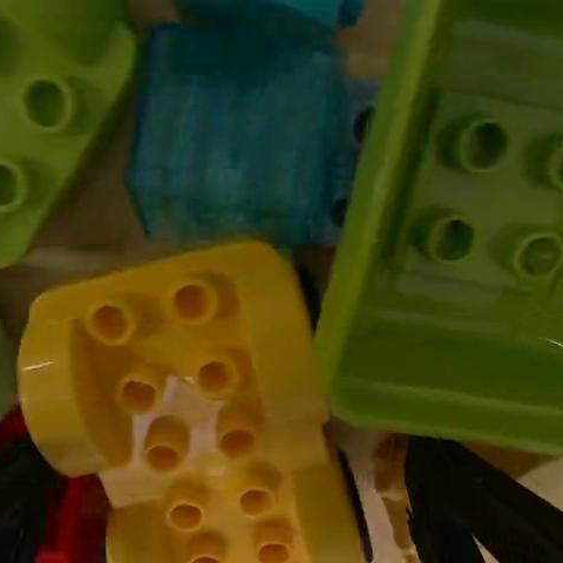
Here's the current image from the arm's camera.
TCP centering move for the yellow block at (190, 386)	0.7 cm to the left and 2.1 cm up
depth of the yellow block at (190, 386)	8.1 cm
